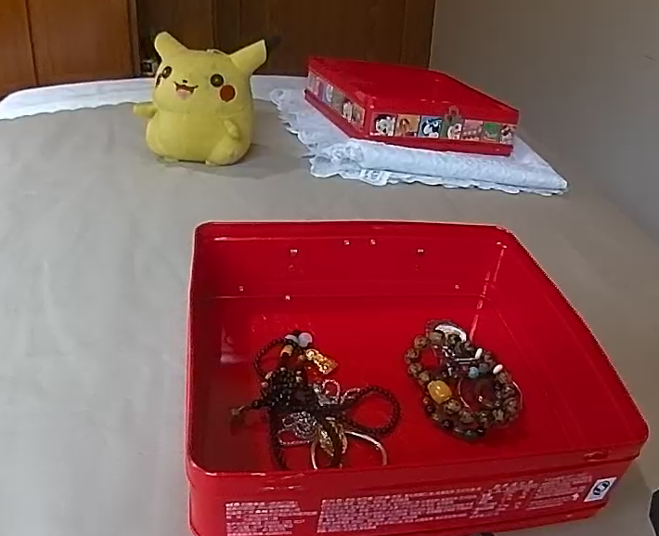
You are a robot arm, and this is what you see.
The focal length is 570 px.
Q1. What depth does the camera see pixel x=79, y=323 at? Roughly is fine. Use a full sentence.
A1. The estimated depth of pixel x=79, y=323 from the camera is 39 centimeters.

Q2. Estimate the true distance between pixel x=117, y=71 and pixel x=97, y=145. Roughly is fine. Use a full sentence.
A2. The distance of pixel x=117, y=71 from pixel x=97, y=145 is about 138 centimeters.

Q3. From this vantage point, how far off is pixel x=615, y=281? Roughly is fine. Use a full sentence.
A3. From the look of it, pixel x=615, y=281 is 55 centimeters from the camera.

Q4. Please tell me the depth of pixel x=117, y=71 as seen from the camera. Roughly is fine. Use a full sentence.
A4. Looking through the camera, pixel x=117, y=71 is about 189 centimeters away.

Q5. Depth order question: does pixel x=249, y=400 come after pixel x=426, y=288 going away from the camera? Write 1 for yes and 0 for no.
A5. 0

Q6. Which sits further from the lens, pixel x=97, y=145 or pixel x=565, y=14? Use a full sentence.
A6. Out of pixel x=565, y=14 and pixel x=97, y=145, the one further from the camera is pixel x=565, y=14.

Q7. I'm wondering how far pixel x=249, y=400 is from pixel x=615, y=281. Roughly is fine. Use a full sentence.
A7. distance from pixel x=615, y=281 to pixel x=249, y=400 is roughly 41 centimeters

